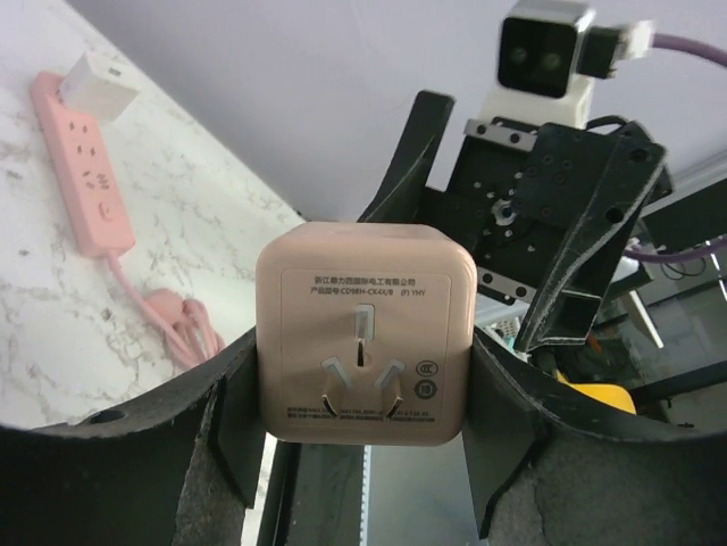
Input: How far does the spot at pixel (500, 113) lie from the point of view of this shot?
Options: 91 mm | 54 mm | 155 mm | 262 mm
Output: 262 mm
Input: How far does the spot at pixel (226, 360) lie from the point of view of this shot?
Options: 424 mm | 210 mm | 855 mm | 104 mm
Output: 104 mm
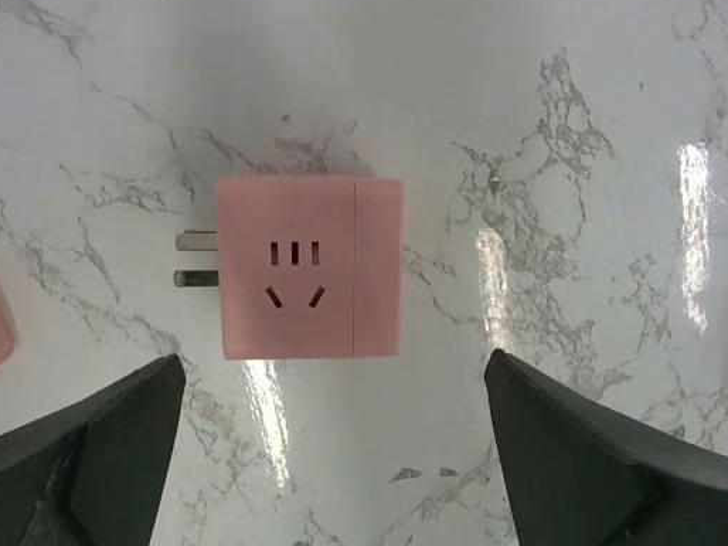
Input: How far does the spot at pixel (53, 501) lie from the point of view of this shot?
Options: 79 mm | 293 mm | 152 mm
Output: 79 mm
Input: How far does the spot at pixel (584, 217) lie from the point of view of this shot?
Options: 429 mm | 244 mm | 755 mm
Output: 244 mm
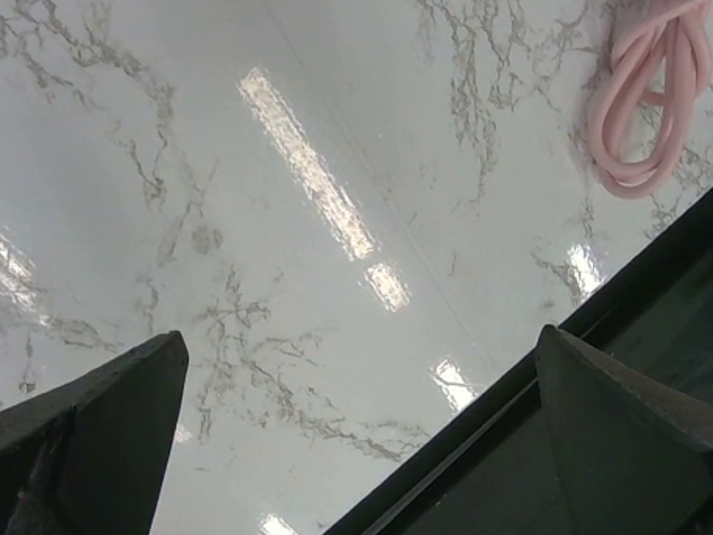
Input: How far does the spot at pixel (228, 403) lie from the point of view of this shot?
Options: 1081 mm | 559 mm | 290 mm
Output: 290 mm
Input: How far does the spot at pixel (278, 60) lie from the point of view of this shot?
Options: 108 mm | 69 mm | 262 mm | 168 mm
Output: 262 mm
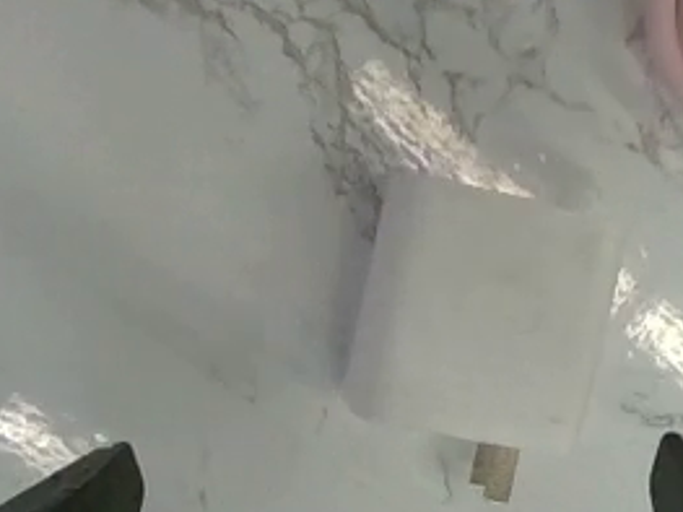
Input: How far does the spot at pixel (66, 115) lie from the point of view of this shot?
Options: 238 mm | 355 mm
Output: 238 mm
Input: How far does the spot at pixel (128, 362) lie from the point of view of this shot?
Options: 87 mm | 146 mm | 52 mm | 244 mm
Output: 244 mm
